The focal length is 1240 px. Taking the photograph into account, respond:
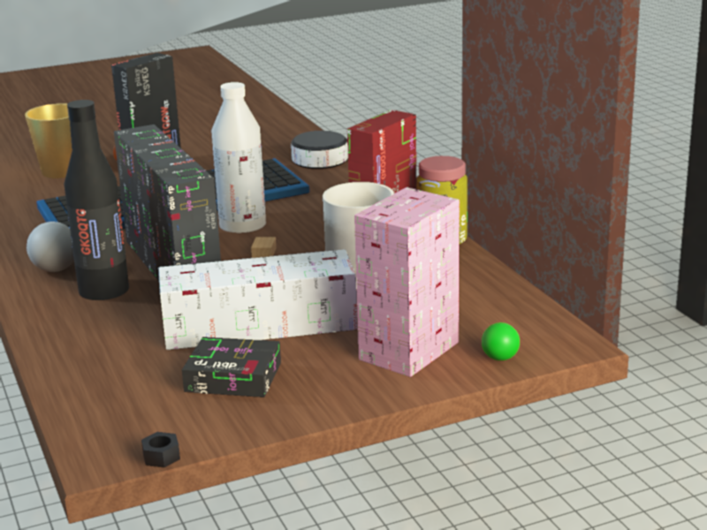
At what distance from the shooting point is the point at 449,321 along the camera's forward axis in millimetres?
1306

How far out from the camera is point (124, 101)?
1782mm

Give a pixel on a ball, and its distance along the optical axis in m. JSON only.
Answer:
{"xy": [500, 341], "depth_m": 1.270}

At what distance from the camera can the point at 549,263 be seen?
3.074 meters

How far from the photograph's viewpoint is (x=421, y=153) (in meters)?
4.316

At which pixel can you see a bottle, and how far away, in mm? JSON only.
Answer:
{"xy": [94, 210], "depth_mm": 1410}

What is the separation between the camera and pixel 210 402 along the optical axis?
4.051 feet

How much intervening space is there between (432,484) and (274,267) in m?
1.235

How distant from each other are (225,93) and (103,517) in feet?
3.793

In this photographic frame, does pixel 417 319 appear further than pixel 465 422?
No

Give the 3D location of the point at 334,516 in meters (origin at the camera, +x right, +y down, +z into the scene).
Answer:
(-0.037, 0.488, 2.402)

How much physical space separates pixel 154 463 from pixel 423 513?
4.407 ft

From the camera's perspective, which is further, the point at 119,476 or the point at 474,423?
the point at 474,423

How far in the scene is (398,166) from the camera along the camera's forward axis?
1540 millimetres

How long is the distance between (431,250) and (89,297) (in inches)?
17.59

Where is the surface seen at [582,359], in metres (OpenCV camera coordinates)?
(0.239, 0.098, 1.292)

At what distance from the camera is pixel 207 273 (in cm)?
135.2

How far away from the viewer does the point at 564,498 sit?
243.2 centimetres

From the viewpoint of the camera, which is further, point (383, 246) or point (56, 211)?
point (56, 211)
